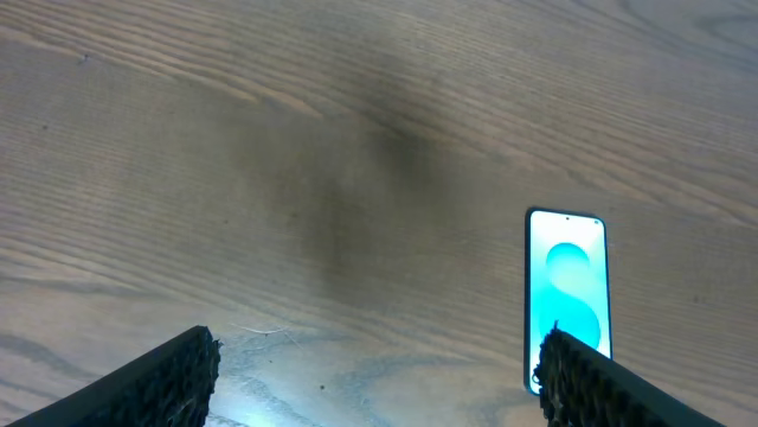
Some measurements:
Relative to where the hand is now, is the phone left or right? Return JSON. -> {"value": "right"}
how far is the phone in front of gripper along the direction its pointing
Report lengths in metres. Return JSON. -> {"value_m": 0.201}
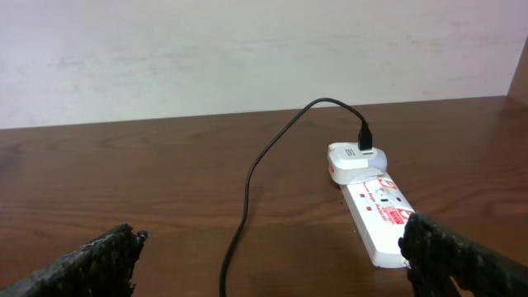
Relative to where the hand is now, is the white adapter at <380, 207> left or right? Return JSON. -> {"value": "right"}
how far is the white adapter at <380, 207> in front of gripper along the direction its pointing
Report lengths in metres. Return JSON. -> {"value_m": 0.178}
